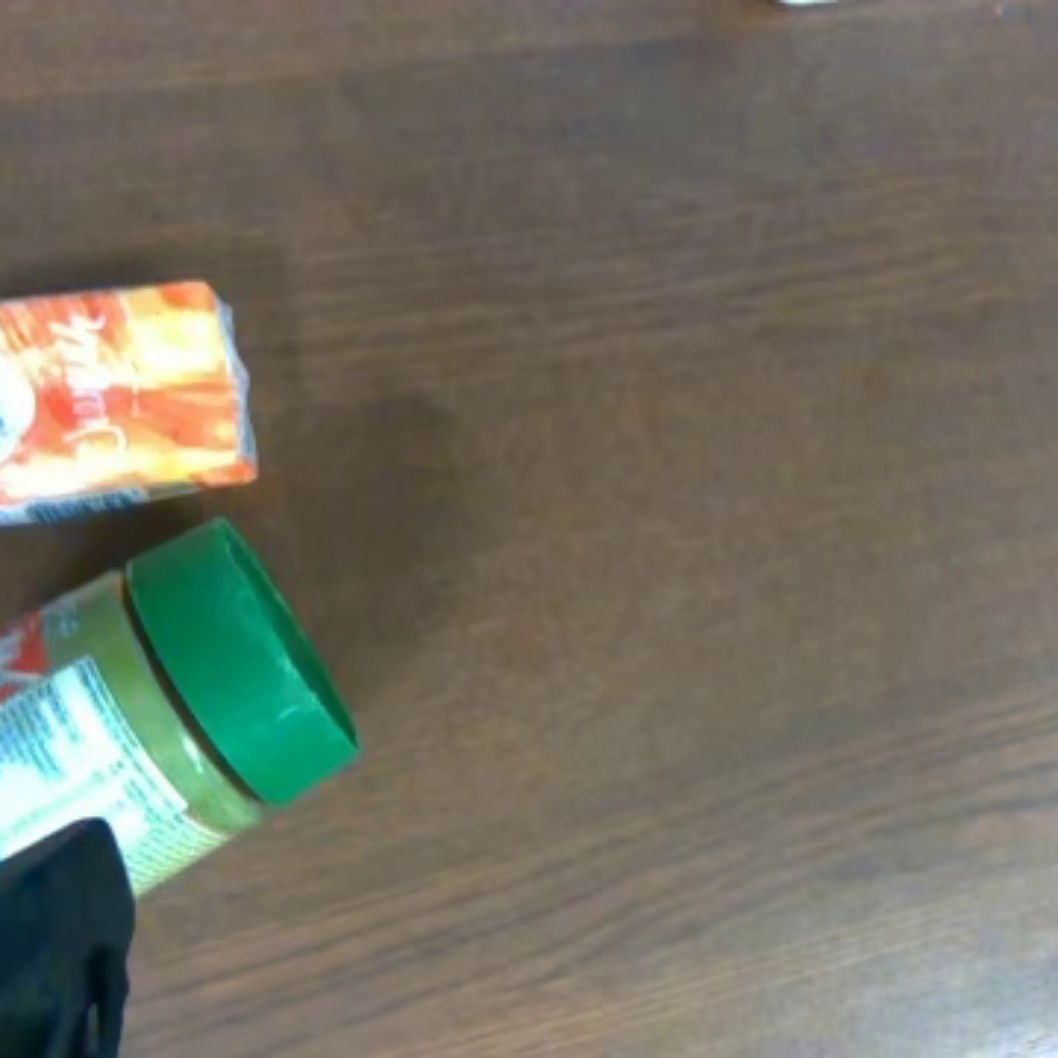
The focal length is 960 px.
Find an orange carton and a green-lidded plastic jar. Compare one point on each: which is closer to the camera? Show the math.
Orange carton: pixel (83, 386), depth ≈ 23.8 cm
Green-lidded plastic jar: pixel (142, 709), depth ≈ 19.0 cm
Depths: 19.0 < 23.8
Answer: green-lidded plastic jar
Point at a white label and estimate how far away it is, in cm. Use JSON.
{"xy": [45, 765], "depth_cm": 18.5}
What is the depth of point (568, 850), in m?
0.265
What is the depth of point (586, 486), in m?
0.282
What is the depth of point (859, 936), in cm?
27.4
